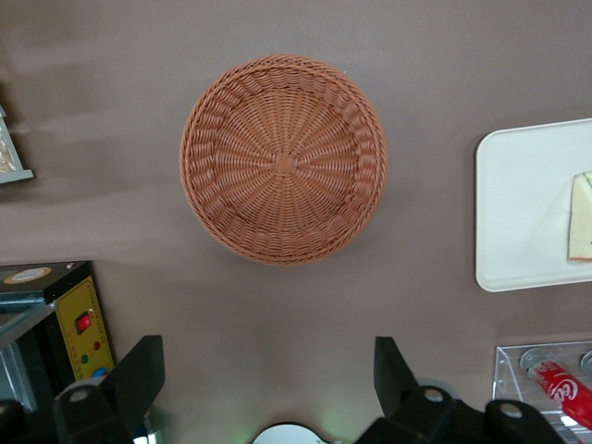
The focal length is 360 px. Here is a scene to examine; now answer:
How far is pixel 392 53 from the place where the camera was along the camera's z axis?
514mm

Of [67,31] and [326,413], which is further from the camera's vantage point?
[326,413]

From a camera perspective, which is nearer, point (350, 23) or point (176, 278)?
point (350, 23)

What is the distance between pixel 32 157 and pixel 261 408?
1.935 feet

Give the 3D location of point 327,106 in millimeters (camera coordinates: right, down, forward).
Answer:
(43, -175, 522)

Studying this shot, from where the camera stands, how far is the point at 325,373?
0.664 m

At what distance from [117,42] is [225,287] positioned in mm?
409

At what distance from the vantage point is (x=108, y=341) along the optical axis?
0.644 m

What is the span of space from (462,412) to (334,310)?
1.748ft

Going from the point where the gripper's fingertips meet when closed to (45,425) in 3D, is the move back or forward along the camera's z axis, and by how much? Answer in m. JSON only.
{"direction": "back", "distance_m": 0.064}

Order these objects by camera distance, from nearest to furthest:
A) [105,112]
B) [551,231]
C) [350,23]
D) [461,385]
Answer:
[350,23] < [105,112] < [551,231] < [461,385]

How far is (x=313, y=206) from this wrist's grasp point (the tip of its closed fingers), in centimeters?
41.1

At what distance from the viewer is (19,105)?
543mm

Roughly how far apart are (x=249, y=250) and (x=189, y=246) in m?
0.119

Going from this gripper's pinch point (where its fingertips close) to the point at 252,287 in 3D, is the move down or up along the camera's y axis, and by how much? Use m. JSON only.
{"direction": "down", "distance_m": 0.052}

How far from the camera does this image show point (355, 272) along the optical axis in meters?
0.608

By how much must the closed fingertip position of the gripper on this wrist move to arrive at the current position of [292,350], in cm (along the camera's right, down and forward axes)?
(0.2, 17.2, 48.8)

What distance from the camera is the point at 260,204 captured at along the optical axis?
567mm

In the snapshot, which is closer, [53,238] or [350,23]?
[350,23]

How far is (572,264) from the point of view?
1.953ft

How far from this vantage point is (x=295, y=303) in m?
0.626

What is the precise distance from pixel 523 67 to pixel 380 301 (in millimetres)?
416

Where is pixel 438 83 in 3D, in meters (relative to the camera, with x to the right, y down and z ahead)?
(0.206, -0.210, 0.524)

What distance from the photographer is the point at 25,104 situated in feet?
1.779

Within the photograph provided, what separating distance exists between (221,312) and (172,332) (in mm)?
101

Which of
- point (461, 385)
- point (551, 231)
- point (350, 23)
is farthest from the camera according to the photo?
point (461, 385)

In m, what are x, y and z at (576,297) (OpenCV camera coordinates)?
(0.479, 0.121, 0.614)
